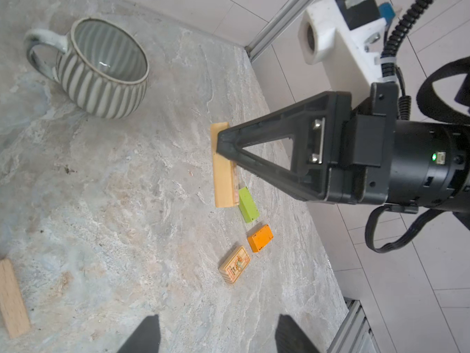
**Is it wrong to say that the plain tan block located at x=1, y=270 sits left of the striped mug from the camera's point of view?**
No

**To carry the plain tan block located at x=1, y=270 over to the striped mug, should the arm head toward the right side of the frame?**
Yes

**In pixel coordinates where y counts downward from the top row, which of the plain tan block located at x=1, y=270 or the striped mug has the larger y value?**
The plain tan block

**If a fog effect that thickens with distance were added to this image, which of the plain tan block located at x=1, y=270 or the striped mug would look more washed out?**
The striped mug

